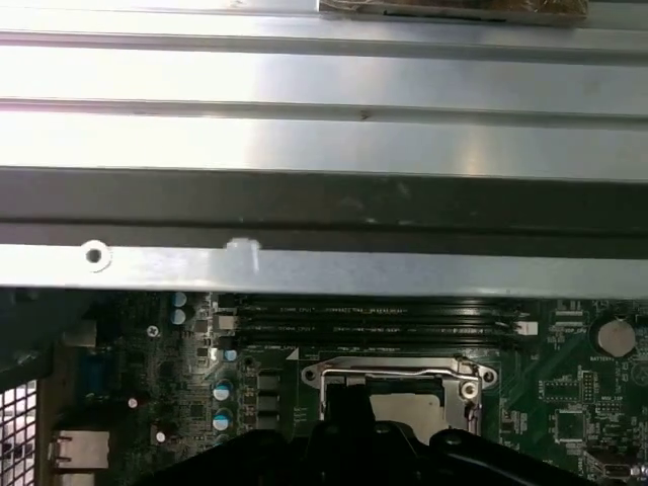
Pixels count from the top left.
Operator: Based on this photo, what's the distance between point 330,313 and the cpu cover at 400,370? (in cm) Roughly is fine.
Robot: 5 cm
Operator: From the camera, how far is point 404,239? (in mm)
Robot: 63 mm
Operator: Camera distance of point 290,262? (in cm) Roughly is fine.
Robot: 6 cm
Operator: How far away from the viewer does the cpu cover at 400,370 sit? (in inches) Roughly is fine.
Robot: 8 in
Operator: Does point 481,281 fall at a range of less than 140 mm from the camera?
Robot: yes
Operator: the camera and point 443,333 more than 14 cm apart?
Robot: yes
